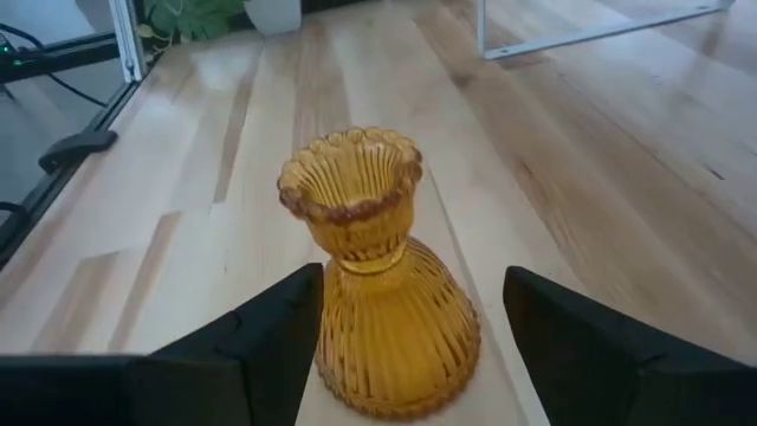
is the upright amber ribbed candle holder at [376, 284] more right than the gripper fingers
Answer yes or no.
Answer:
No
How far must the jaws travel forward to reach the level of the upright amber ribbed candle holder at [376, 284]? Reply in plain English.
Answer:
The remaining forward travel before the fingers are even with the upright amber ribbed candle holder at [376, 284] is 1.2 centimeters.
